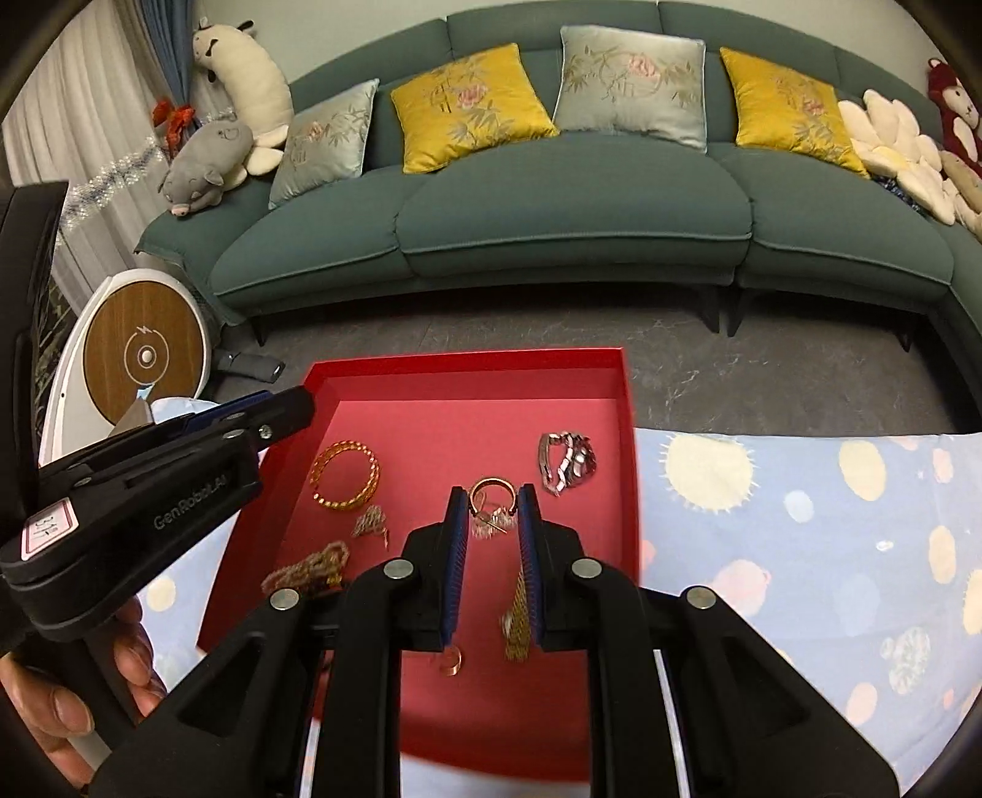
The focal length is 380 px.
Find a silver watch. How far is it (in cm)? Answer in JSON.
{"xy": [566, 460], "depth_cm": 22.5}
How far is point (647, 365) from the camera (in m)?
0.78
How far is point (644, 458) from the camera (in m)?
0.23
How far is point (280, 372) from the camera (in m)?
1.05
